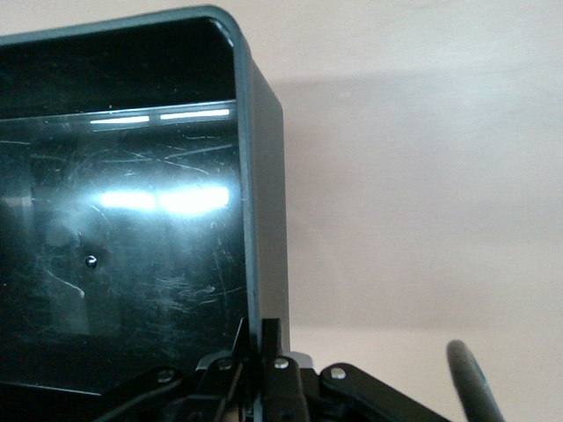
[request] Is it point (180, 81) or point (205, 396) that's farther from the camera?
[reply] point (180, 81)
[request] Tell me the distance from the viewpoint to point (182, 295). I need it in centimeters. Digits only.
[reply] 25.6
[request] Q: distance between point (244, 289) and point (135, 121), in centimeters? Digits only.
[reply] 14.2
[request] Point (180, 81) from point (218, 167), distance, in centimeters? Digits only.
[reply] 6.8
